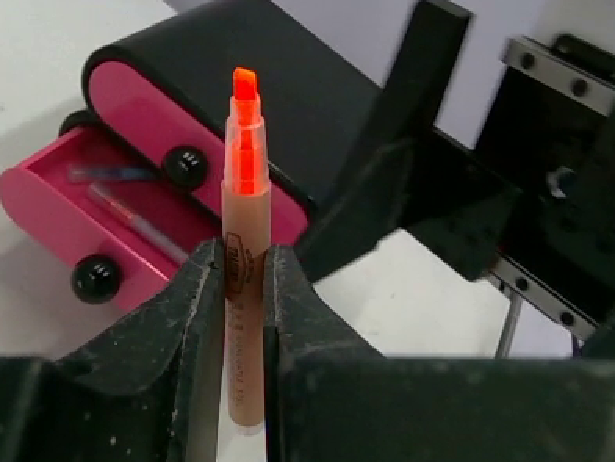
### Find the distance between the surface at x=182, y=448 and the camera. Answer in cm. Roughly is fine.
Approximately 8 cm

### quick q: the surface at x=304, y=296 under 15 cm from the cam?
Yes

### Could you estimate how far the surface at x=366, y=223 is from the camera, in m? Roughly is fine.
Approximately 0.24 m

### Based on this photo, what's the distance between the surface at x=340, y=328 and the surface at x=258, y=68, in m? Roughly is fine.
Approximately 0.37 m

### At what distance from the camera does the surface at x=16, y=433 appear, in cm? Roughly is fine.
Approximately 4 cm

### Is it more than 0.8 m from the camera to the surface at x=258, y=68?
No

